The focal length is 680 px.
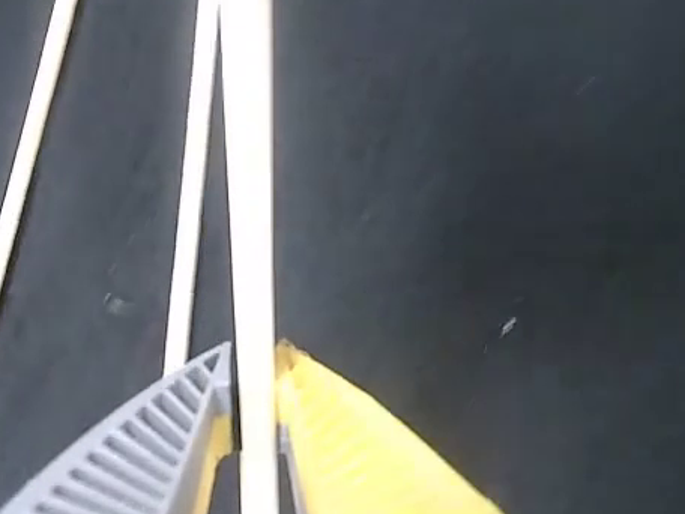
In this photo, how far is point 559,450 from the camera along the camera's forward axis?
0.754 ft

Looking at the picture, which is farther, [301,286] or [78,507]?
[301,286]

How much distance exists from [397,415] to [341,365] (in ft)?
0.081

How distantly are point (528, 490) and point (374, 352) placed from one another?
2.67 inches

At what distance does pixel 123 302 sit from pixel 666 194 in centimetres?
17.3

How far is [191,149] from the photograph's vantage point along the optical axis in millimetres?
210

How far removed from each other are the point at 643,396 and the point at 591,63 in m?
0.105

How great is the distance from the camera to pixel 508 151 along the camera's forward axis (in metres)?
0.216

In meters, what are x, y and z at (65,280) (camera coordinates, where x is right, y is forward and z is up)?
(-0.090, 0.216, -0.008)

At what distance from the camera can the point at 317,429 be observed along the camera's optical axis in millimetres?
110

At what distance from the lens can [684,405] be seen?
23.0 cm

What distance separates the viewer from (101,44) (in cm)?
20.6

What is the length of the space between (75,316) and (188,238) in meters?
0.046

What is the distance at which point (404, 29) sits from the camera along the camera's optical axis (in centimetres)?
21.0

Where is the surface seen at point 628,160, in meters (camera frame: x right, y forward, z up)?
(0.087, 0.219, 0.030)

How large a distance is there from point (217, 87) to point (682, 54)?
140 mm

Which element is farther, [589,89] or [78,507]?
[589,89]

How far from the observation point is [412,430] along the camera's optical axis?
22.7 centimetres

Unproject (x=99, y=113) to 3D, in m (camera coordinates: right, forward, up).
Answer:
(-0.076, 0.209, 0.045)

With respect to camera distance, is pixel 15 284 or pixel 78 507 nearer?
pixel 78 507

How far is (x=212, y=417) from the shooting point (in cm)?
11.5
